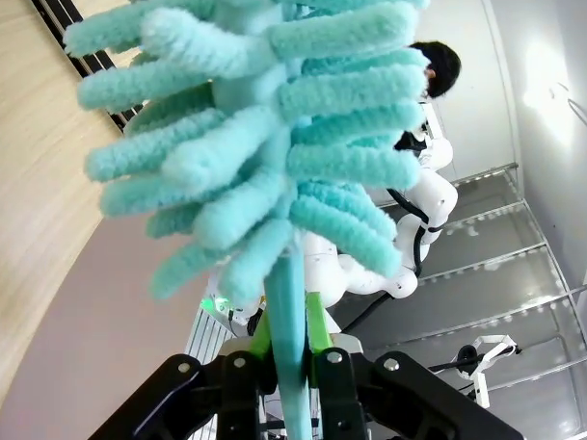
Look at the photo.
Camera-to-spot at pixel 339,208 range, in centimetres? 9
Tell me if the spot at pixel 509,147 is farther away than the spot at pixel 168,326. yes
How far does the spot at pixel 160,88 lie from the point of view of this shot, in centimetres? 7
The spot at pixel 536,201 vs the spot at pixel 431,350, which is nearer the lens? spot at pixel 431,350
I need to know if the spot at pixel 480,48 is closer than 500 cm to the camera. yes
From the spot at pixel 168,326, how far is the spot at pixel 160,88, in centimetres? 68
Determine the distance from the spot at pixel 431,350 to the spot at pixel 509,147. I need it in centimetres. 247
